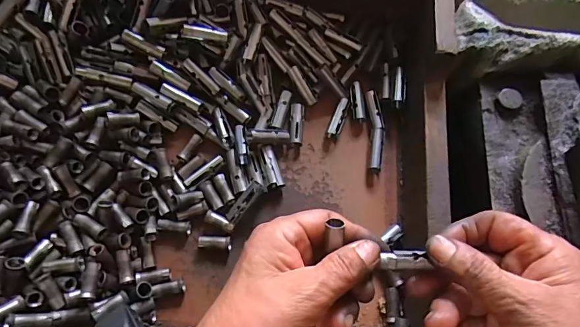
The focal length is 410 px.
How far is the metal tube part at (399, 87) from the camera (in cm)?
36.0
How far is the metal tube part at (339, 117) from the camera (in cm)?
35.8
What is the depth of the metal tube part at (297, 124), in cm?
35.7
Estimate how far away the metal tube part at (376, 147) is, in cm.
35.1
